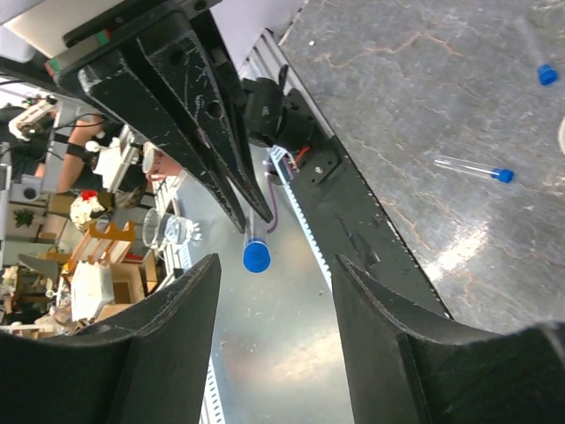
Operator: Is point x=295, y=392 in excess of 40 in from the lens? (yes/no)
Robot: No
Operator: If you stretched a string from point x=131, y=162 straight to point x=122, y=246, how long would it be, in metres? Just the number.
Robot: 1.430
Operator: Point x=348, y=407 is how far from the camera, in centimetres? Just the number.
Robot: 43.8
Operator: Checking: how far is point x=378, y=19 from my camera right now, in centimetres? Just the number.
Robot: 50.8
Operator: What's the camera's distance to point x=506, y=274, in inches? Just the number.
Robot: 13.1
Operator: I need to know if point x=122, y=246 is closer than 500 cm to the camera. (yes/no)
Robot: Yes
